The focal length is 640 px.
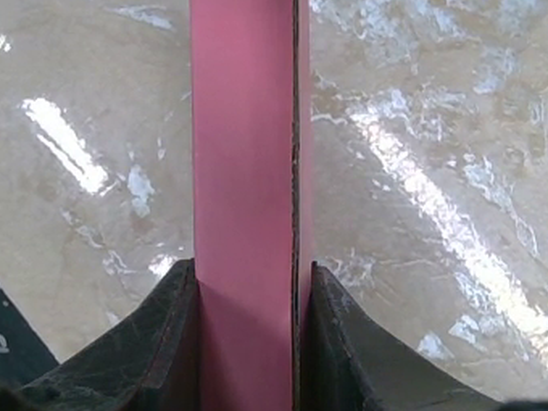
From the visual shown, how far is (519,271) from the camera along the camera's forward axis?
25.3 cm

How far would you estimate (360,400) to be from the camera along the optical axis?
2.82 inches

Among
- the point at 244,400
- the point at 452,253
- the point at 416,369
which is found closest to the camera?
the point at 416,369

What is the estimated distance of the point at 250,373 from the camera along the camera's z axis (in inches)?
4.96

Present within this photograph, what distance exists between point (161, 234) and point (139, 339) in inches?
6.53

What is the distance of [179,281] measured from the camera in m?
0.128

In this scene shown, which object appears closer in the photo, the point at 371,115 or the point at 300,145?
the point at 300,145

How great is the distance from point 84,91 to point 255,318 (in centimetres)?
16.8

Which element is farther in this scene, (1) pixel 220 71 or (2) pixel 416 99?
(2) pixel 416 99

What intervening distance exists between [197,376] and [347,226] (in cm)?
14.8

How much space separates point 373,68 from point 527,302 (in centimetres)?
11.2

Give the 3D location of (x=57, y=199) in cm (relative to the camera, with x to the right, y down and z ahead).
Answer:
(-9.0, -0.3, 26.1)

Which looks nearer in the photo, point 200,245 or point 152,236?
point 200,245

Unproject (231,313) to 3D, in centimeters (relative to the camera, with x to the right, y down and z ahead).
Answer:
(-0.9, 2.2, 12.8)

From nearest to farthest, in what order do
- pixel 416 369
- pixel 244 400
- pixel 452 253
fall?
pixel 416 369
pixel 244 400
pixel 452 253

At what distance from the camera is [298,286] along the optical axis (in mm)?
127

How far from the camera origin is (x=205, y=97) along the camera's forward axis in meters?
0.131

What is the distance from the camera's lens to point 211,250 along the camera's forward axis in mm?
129

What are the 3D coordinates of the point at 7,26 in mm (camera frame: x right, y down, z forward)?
(-112, -75, 261)

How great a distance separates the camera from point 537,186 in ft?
0.828

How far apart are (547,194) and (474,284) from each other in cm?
4.6

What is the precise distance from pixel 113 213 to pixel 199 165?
5.47 inches

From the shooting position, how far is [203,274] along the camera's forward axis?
0.423 ft
